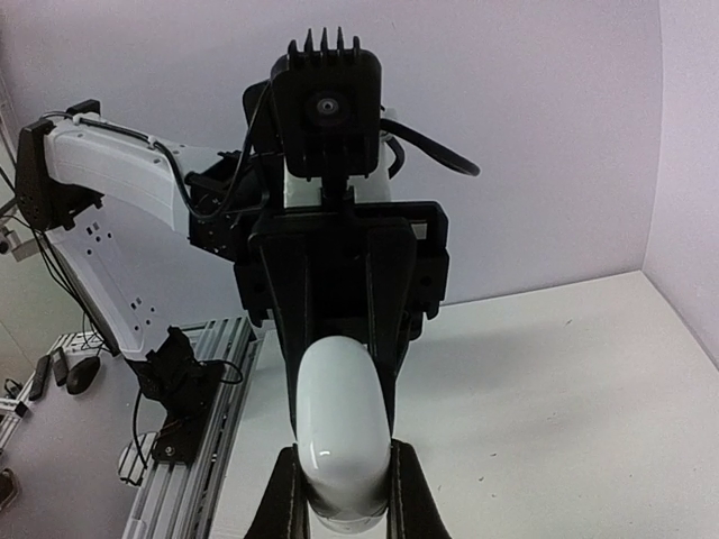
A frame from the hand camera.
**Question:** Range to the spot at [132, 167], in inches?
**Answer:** 11 inches

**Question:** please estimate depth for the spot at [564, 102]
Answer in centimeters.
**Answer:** 45 centimeters

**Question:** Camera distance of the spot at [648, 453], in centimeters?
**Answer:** 32 centimeters

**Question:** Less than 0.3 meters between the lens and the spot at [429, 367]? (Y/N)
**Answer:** N

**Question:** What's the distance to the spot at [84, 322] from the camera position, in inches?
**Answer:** 33 inches

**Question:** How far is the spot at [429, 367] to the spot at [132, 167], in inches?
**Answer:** 18 inches

